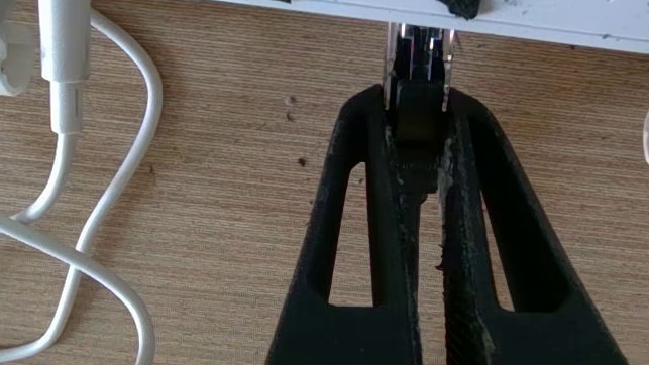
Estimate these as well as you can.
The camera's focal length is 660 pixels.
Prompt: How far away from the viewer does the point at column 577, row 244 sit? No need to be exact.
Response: 7 in

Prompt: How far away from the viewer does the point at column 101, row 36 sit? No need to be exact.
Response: 6 in

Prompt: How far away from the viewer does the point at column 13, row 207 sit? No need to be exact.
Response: 7 in

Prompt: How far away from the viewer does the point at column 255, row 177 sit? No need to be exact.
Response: 6 in

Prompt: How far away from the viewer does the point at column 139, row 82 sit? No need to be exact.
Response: 6 in

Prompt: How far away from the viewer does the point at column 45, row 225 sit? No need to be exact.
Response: 7 in

